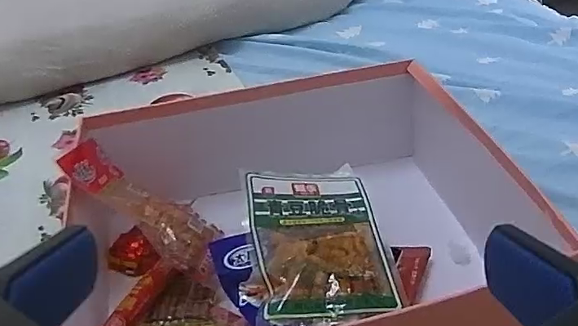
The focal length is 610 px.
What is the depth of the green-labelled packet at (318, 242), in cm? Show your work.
Real size: about 9.6 cm
Endpoints: (255, 252), (378, 234)
Apparent size = sqrt((378 - 255)^2 + (252 - 234)^2) = 124 px
Distance = focal length * real size / apparent size = 610 * 9.6 / 124 = 47.2 cm
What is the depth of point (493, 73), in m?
0.812
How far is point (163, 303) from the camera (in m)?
0.470
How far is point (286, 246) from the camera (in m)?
0.440
